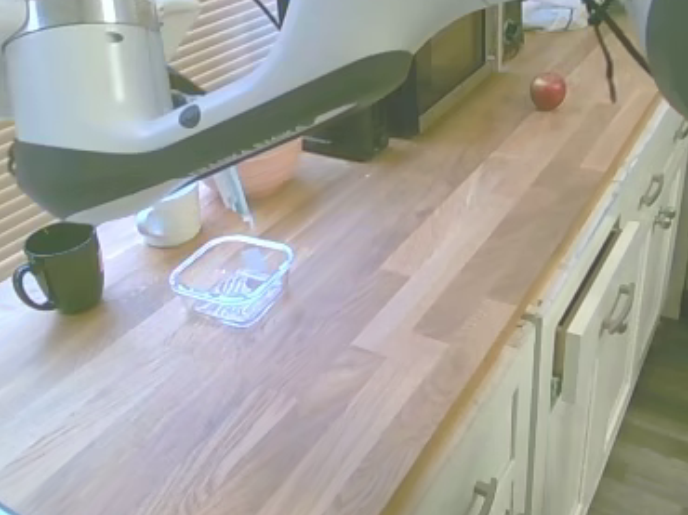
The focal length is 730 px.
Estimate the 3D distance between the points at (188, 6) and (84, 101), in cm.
22.6
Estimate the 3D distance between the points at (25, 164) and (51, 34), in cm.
8.2
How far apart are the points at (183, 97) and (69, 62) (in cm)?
31.8
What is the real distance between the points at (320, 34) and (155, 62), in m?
0.14
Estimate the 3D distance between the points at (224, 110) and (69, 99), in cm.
10.0
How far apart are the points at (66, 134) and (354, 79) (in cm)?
18.1
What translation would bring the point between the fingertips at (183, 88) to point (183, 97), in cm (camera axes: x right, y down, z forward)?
0.3, 1.1, -1.2
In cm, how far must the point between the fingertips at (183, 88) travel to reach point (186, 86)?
2.4
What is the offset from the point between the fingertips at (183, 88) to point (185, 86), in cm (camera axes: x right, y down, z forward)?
0.8, 0.1, -2.5
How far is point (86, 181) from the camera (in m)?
0.43
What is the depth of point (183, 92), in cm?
74.4
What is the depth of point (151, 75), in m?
0.46
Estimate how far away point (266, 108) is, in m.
0.40
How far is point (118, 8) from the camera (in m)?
0.45
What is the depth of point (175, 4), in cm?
61.2
